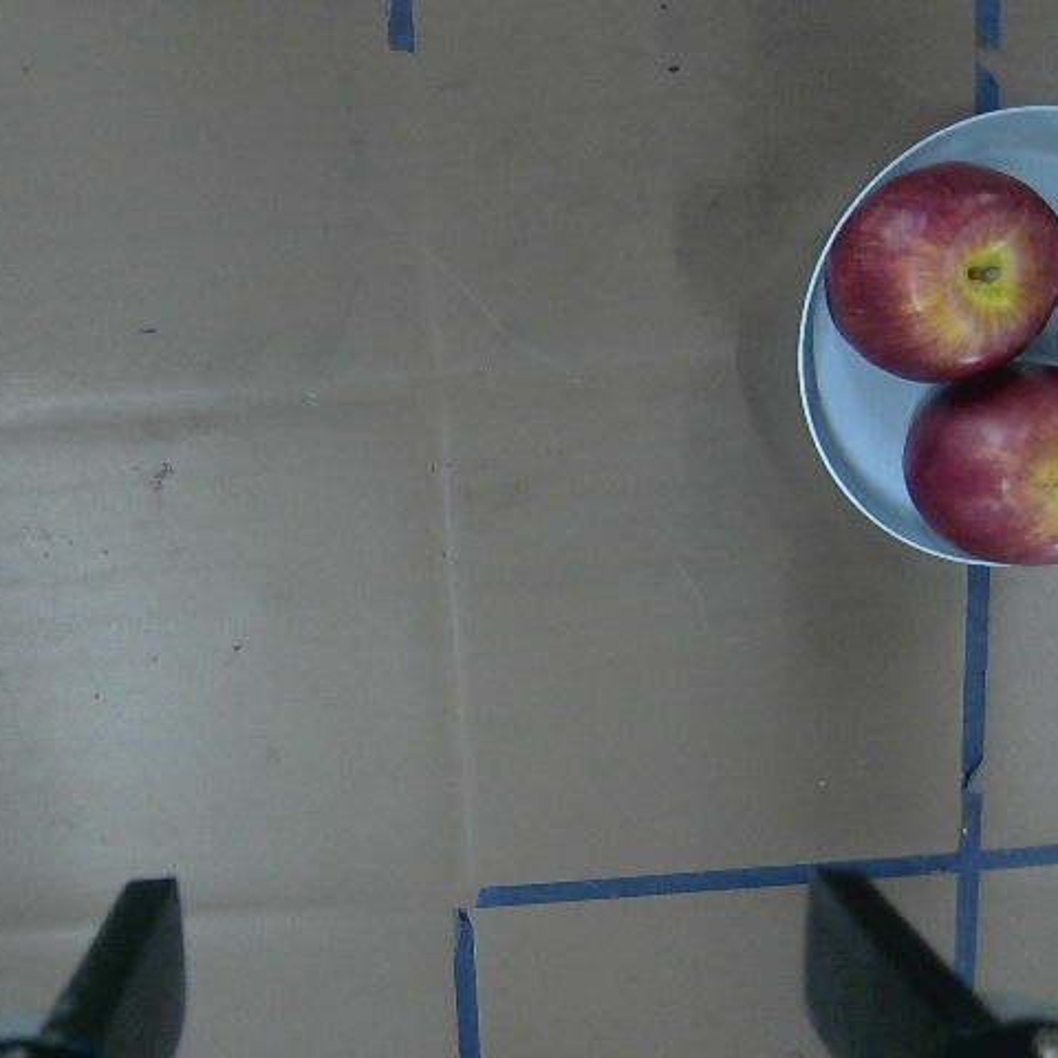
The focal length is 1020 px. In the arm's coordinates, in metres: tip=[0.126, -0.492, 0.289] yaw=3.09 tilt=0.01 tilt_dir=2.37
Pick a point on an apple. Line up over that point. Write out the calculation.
Apple: at (944, 270)
Where the gripper would land: (438, 589)
Error right in the picture ≈ 0.176 m
Error up in the picture ≈ 0.122 m
Picture right, in the arm's axes = (cos(yaw), sin(yaw)) = (cos(3.09), sin(3.09)) = (-0.999, 0.052)
Picture up, in the arm's axes = (-sin(yaw), cos(yaw)) = (-0.052, -0.999)
Move = error right × picture right + error up × picture up = 0.176 × (-0.999, 0.052) + 0.122 × (-0.052, -0.999) = (-0.182, -0.113) m
New position = tip + move = (0.126, -0.492) + (-0.182, -0.113) = (-0.056, -0.605) m
Length of the move = √((-0.182)² + (-0.113)²) = 0.214 m
Already lined up (within 0.02 m)? 0.214 ≥ 0.02, so no
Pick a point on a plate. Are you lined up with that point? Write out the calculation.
Plate: at (1056, 148)
Where the gripper would land: (438, 589)
Error right in the picture ≈ 0.249 m
Error up in the picture ≈ 0.175 m
Picture right, in the arm's axes = (cos(yaw), sin(yaw)) = (cos(3.09), sin(3.09)) = (-0.999, 0.052)
Picture up, in the arm's axes = (-sin(yaw), cos(yaw)) = (-0.052, -0.999)
Move = error right × picture right + error up × picture up = 0.249 × (-0.999, 0.052) + 0.175 × (-0.052, -0.999) = (-0.258, -0.162) m
New position = tip + move = (0.126, -0.492) + (-0.258, -0.162) = (-0.132, -0.654) m
Length of the move = √((-0.258)² + (-0.162)²) = 0.305 m
Lined up (within 0.02 m)? 0.305 ≥ 0.02, so no
